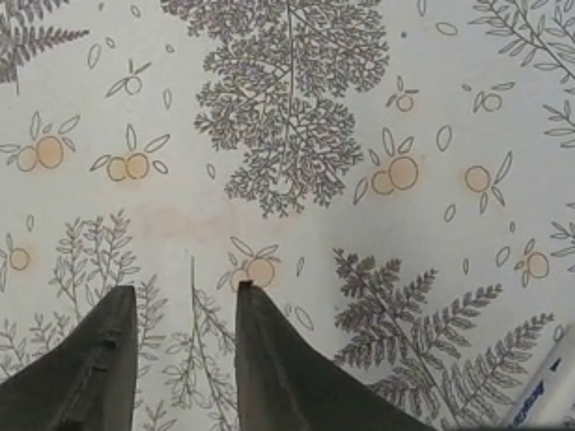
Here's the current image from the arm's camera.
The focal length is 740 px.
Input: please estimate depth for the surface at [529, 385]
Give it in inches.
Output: 9.6 in.
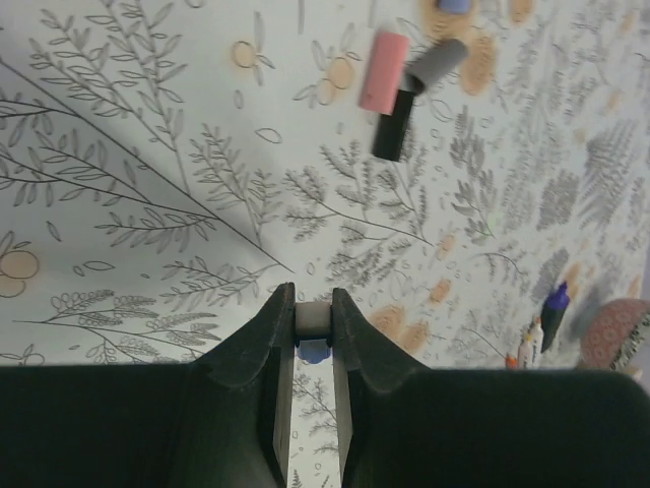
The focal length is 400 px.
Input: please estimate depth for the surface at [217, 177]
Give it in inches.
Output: 5.8 in.
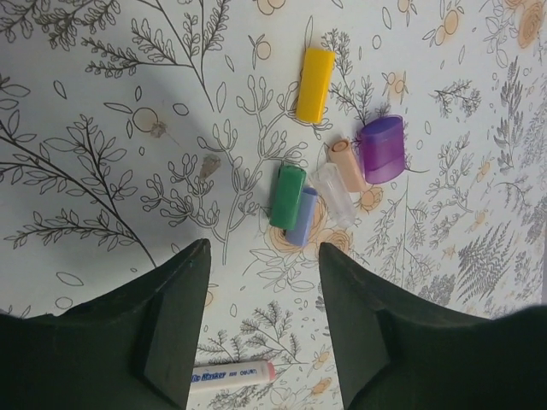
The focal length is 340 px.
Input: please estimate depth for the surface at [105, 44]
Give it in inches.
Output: 4.2 in.
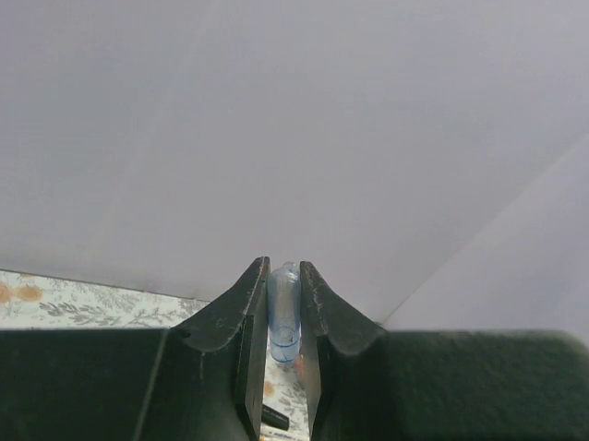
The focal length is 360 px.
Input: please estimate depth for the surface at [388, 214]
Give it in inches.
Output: 30.0 in.
